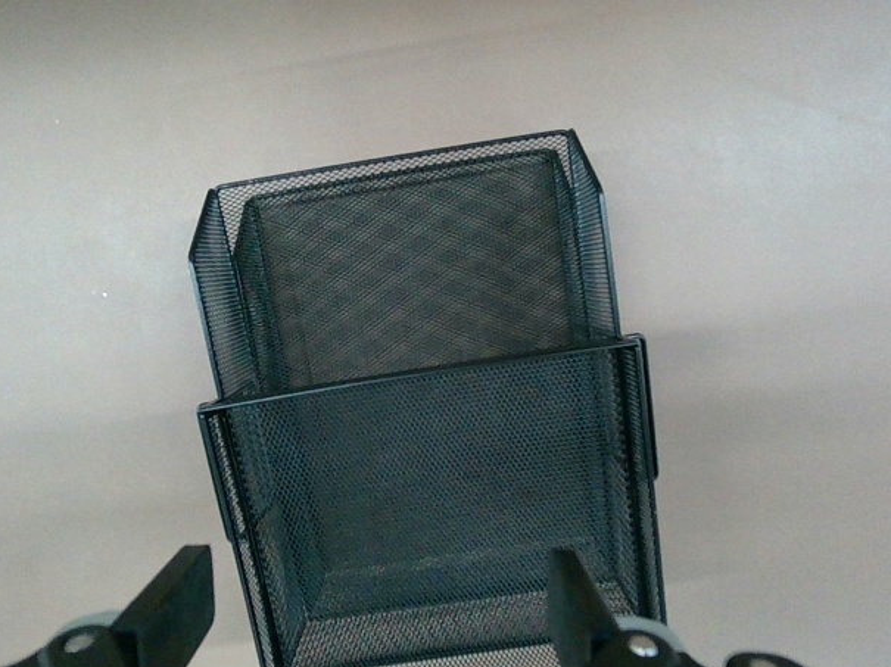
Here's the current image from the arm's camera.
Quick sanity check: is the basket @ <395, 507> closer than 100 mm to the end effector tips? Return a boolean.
False
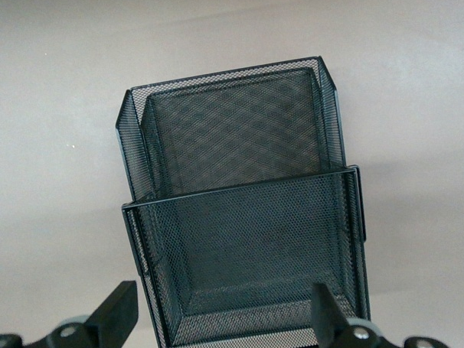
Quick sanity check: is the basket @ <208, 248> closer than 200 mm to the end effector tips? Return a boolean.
False
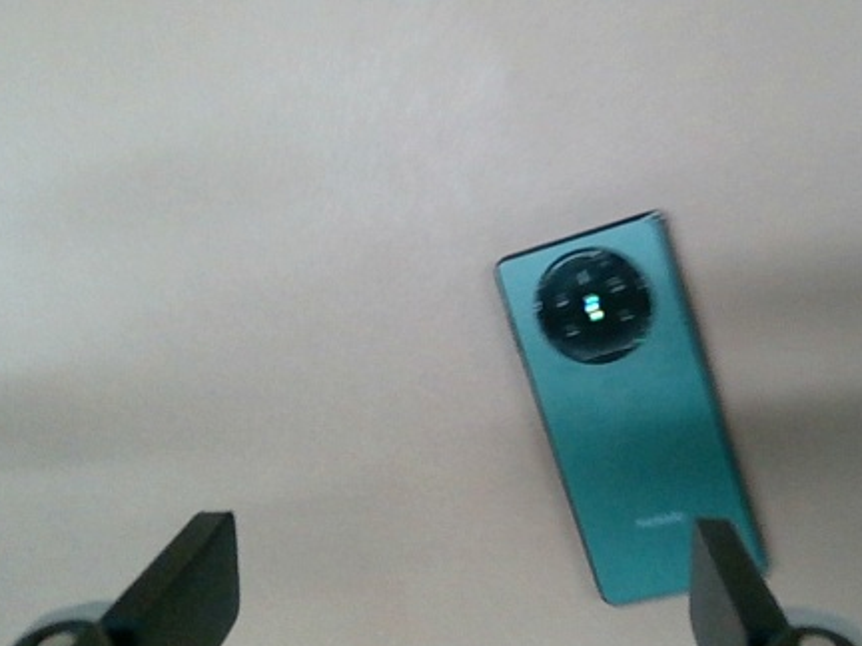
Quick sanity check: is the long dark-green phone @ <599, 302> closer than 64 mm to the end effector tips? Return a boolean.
False
